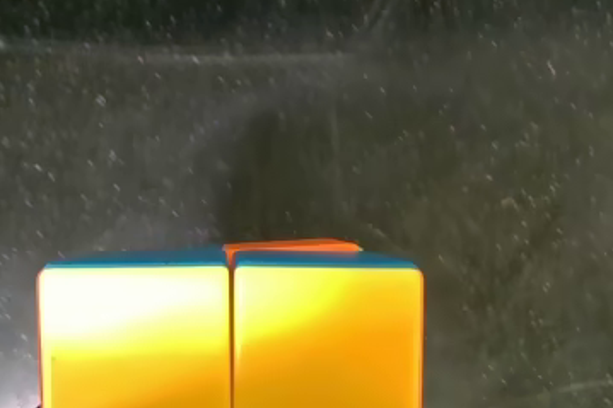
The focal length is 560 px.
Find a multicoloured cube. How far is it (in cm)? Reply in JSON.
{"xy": [229, 352], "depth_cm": 7.5}
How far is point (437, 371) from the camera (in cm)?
18.6
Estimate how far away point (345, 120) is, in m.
0.193
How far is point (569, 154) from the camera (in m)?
0.194
